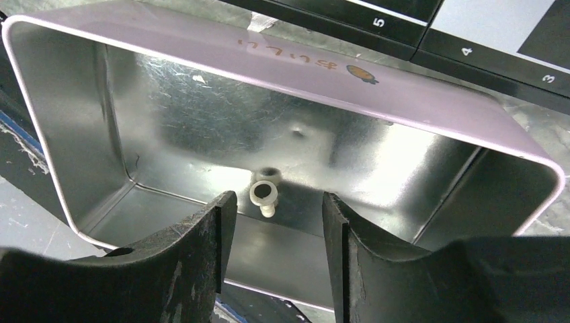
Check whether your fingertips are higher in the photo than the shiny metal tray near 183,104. Nope.
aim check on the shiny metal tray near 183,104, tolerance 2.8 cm Nope.
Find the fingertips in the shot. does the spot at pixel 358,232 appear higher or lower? Lower.
